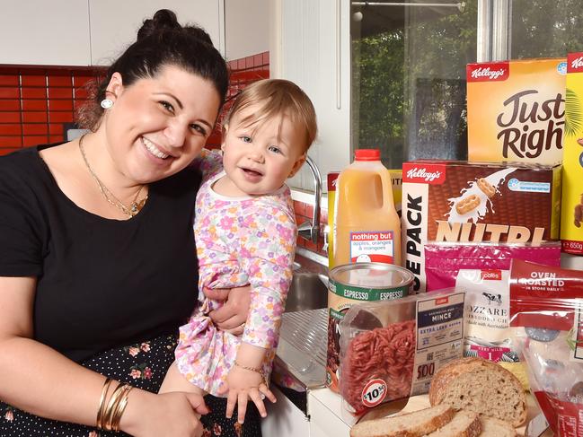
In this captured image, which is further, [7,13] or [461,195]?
[7,13]

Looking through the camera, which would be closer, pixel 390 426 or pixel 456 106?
pixel 390 426

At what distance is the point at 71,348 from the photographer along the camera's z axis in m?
1.04

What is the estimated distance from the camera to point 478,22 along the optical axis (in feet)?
5.12

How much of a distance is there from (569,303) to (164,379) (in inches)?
27.6

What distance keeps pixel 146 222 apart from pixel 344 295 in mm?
403

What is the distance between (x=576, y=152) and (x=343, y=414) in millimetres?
599

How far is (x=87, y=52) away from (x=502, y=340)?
8.32 ft

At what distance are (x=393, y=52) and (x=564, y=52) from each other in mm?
765

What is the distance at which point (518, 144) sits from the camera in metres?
1.14

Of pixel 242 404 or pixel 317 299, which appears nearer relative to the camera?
pixel 242 404

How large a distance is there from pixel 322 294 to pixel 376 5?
0.99 metres

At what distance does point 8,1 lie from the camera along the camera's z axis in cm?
274

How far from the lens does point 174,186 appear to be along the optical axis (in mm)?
1206

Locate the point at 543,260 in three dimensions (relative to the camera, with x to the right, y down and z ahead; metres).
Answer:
(0.41, 0.07, 0.98)

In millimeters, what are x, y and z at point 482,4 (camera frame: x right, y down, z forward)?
(492, -552, 1544)

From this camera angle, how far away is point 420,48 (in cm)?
191

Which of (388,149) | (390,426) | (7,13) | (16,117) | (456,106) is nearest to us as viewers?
(390,426)

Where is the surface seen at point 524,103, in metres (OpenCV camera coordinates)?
(0.44, -0.22, 1.13)

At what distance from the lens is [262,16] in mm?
2748

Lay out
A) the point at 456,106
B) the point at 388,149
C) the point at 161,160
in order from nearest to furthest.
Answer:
the point at 161,160
the point at 456,106
the point at 388,149

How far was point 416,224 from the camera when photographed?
112cm

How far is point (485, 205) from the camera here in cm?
104
